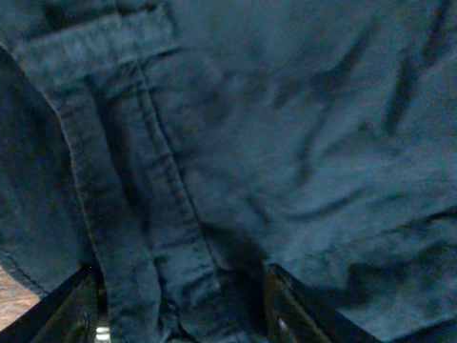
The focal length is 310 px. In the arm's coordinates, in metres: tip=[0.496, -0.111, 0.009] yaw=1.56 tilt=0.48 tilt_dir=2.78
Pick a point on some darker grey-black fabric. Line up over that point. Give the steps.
Darker grey-black fabric: at (205, 139)
Spot straight below the gripper: (181, 281)
Error right in the image ≈ 0.006 m
Error up in the image ≈ 0.043 m
Image right, in the arm's axes = (cos(yaw), sin(yaw)) = (cos(1.56), sin(1.56)) = (0.011, 1.000)
Image up, in the arm's axes = (-sin(yaw), cos(yaw)) = (-1.000, 0.011)
Move = error right × image right + error up × image up = 0.006 × (0.011, 1.000) + 0.043 × (-1.000, 0.011) = (-0.043, 0.006) m
Goal = tip + move = (0.496, -0.111) + (-0.043, 0.006) = (0.453, -0.105) m
Distance to move = √((-0.043)² + 0.006²) = 0.043 m
Lined up already (within 0.02 m)? 0.043 ≥ 0.02, so no
